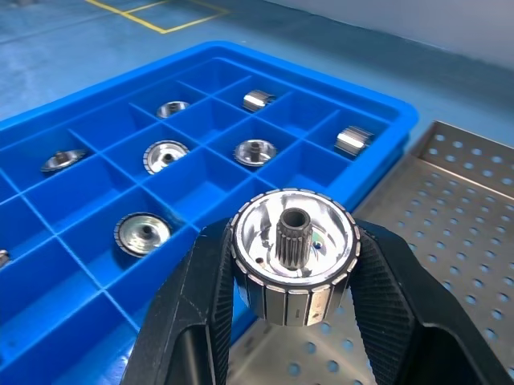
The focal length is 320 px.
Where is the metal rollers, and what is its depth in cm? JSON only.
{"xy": [294, 241], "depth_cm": 8.1}
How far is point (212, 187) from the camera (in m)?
0.274
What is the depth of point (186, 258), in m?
0.073
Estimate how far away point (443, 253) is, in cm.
23.2
